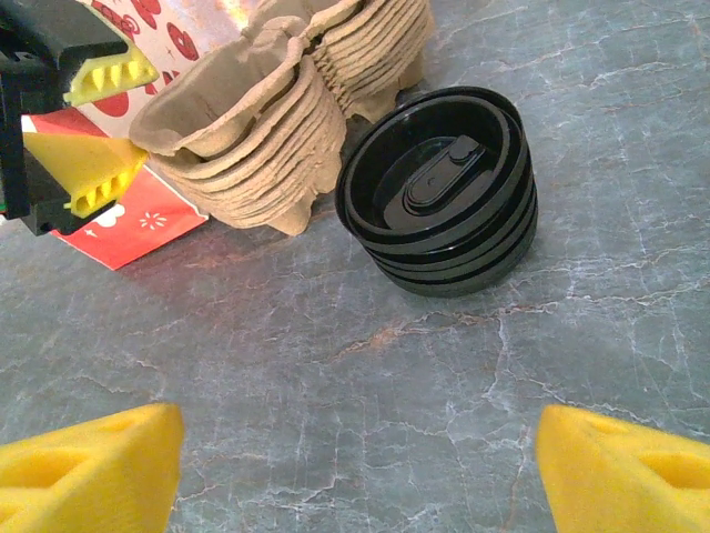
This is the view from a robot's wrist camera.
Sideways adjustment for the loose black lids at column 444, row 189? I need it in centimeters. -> 3.9 right
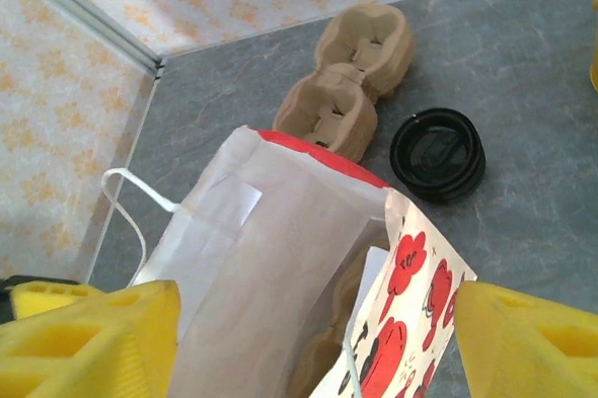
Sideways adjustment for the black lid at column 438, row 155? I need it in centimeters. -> 12.3 right
